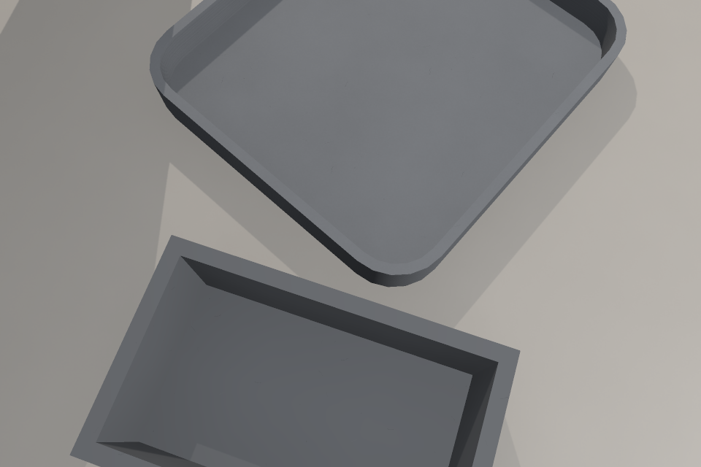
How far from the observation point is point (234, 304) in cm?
27.2

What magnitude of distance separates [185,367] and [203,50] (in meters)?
0.166

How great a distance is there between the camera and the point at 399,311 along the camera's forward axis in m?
0.225

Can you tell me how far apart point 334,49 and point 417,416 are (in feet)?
0.626

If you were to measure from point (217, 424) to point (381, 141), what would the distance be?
0.154 m

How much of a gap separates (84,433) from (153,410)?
4.8 centimetres

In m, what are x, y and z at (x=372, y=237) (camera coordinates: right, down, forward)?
(0.011, 0.002, 0.283)

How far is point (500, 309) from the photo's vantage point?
27.6 centimetres

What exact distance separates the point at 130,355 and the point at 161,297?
24 mm

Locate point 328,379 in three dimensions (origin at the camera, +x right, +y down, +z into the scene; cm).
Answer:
(-0.9, 6.4, 26.2)

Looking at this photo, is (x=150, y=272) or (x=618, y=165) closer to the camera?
(x=150, y=272)

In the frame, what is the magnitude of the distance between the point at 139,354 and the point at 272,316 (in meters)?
0.065

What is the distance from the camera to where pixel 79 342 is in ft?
0.882

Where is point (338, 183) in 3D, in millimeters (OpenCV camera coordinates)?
(-6, -25, 292)

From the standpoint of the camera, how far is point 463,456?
0.227 meters

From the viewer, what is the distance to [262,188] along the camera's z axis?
0.286 m

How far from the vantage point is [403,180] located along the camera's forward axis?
0.962 feet

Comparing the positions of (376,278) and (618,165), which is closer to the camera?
(376,278)

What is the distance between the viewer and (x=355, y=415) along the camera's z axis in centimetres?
25.7

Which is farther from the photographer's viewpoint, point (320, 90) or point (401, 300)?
point (320, 90)

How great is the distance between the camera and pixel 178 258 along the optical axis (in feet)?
0.756
